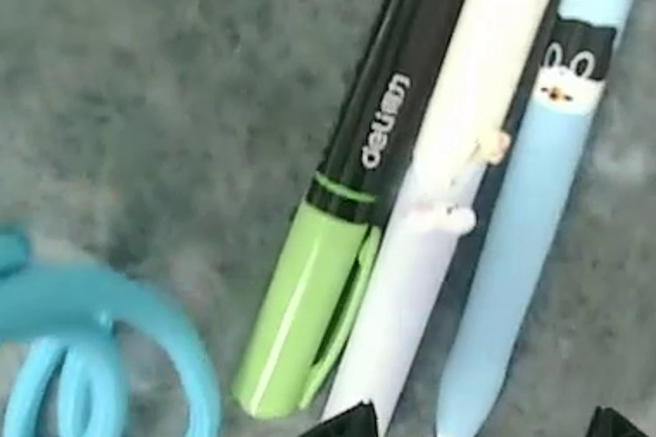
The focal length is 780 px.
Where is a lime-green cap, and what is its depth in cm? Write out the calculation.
Position in the image: (297, 301)
Endpoints: (265, 304), (348, 333)
Span in the image = √((348 − 265)² + (333 − 304)²) = 88 px
True span ≈ 1.5 cm
Depth = focal length × true span ÷ span in the image = 780 × 1.5 ÷ 88 = 13.3 cm
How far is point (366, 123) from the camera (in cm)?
12.5
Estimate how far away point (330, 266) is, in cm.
13.1
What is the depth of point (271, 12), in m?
0.127
